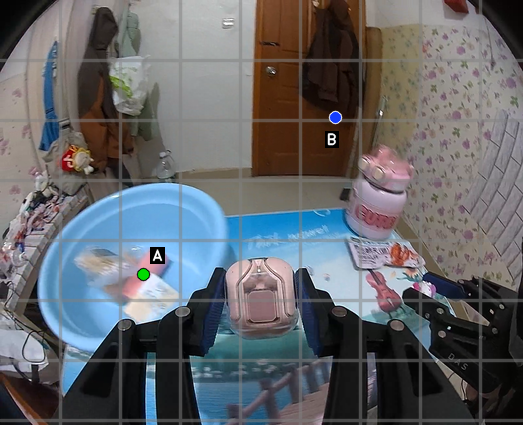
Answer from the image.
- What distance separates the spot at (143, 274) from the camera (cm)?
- 21.9 centimeters.
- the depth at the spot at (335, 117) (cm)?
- 142.0 centimeters.
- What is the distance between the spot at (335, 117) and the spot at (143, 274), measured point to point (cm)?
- 169.9 centimeters.
